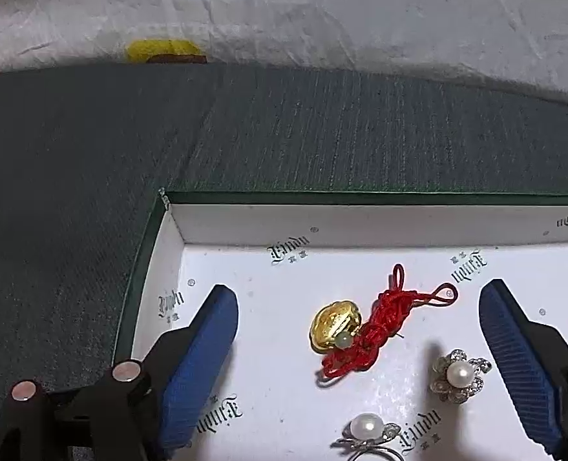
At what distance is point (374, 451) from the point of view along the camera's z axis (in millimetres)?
122

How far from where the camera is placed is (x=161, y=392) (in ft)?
0.258

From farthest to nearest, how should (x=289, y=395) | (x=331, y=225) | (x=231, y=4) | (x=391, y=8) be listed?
(x=231, y=4) > (x=391, y=8) > (x=331, y=225) > (x=289, y=395)

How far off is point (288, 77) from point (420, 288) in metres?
0.188

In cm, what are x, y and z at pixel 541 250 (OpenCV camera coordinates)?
(11.9, 1.2, 15.7)

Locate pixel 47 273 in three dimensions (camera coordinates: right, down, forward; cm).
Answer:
(-12.3, 2.5, 17.7)

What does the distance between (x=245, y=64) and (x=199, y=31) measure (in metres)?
0.049

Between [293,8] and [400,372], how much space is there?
10.22 inches

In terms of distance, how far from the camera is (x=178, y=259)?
161 mm

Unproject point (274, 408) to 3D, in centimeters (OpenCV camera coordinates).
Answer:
(-0.5, 6.4, 13.3)

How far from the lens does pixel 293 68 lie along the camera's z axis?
0.282 meters

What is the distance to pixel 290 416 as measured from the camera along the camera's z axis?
13.1 centimetres

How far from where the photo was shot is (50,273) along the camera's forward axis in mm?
177

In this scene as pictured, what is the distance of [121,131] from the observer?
0.239m

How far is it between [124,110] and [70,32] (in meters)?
0.147

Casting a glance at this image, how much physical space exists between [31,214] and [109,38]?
0.189m

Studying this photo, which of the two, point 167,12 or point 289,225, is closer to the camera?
point 289,225

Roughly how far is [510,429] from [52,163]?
28.2cm

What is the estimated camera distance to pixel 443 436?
0.399ft

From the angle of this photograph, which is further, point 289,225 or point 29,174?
point 29,174

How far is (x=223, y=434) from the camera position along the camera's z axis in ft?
0.423

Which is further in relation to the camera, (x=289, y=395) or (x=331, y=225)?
(x=331, y=225)

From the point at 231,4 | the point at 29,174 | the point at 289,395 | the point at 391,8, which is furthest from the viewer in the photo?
the point at 231,4
